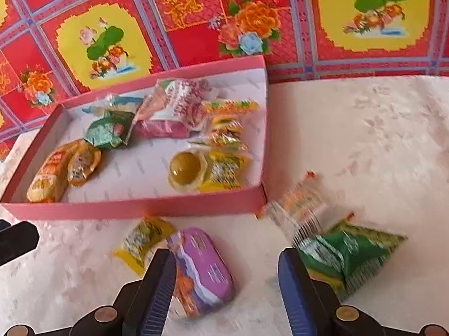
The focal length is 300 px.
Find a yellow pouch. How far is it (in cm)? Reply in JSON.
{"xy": [144, 242], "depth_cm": 20.4}
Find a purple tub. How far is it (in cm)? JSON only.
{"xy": [204, 272], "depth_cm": 18.0}
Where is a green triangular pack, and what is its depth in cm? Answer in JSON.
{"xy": [352, 249], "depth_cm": 14.4}
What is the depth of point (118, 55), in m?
0.31
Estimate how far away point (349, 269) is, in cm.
14.3
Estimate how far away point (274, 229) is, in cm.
20.6
